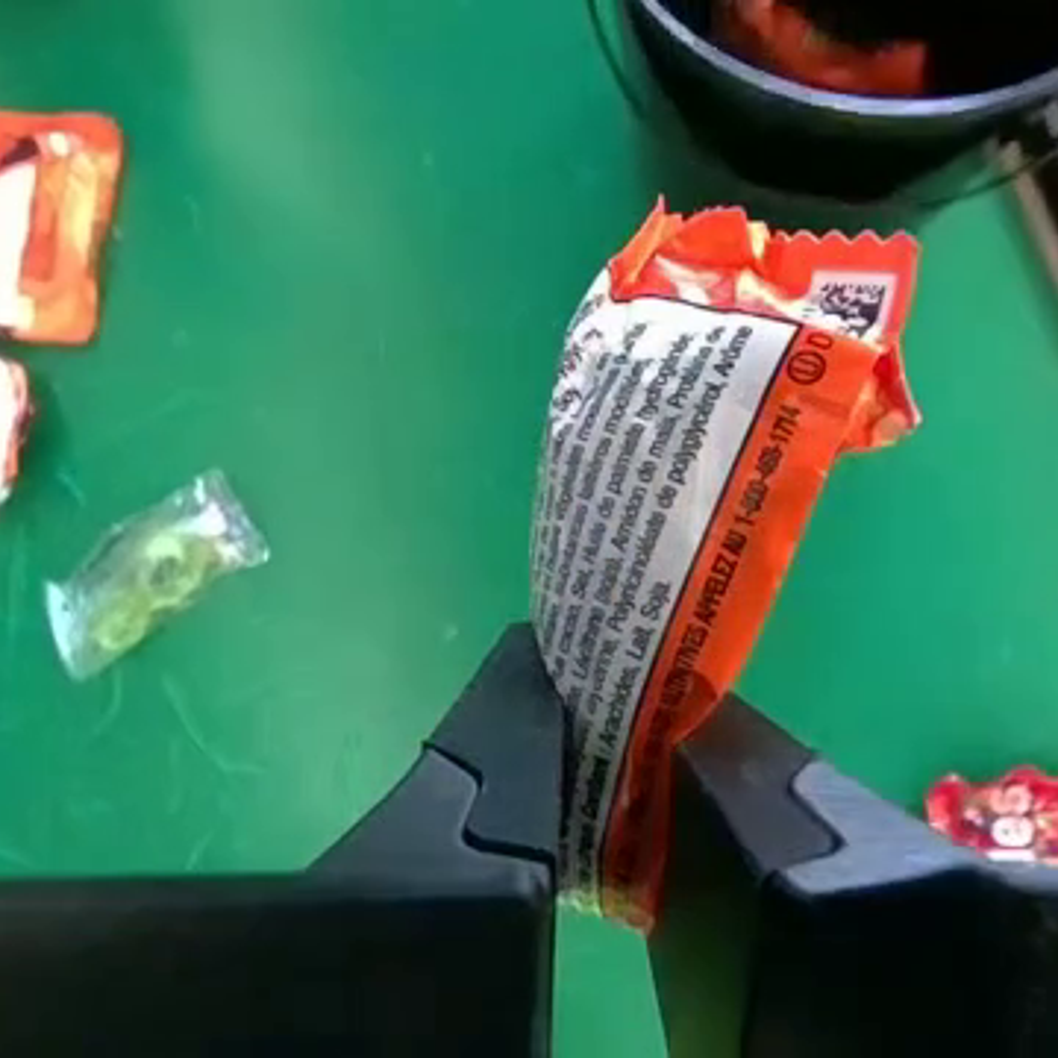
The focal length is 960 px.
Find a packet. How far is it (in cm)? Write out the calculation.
Location: (42, 195)
Endpoints: (22, 338), (49, 116)
Size in pixels = √((49 - 22)² + (338 - 116)²) = 224 px
Actual size ≈ 8.2 cm
Distance = focal length · actual size / size in pixels = 960 · 8.2 / 224 = 35.1 cm
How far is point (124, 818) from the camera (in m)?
0.303
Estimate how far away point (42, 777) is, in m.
0.308
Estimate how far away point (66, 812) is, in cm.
30.5
